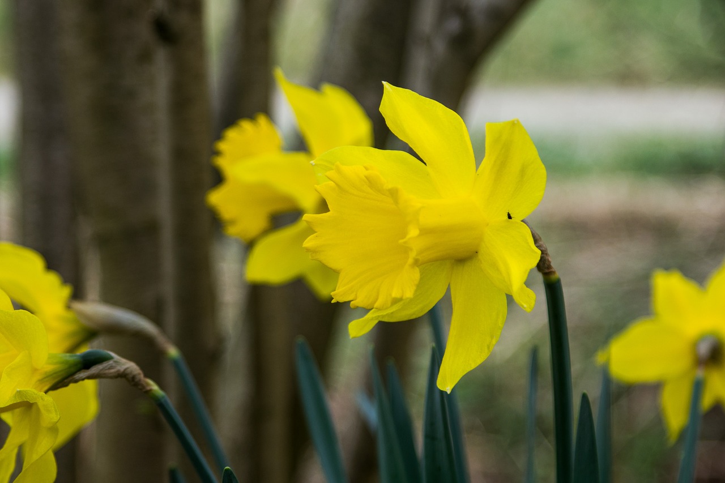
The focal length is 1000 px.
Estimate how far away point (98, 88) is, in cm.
39.4
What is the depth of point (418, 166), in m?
0.272
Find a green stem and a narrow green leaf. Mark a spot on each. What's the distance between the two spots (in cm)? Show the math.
Green stem: at (198, 407), depth ≈ 32.3 cm
Narrow green leaf: at (386, 433), depth ≈ 32.0 cm
Difference in the image plane ≈ 6.1 cm
Depth difference = 32.3 − 32.0 = 0.3 cm
Total distance = √(difference in the image plane² + depth difference²) = √(6.1² + 0.3²) = 6.1 cm
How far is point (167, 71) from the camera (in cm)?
40.6
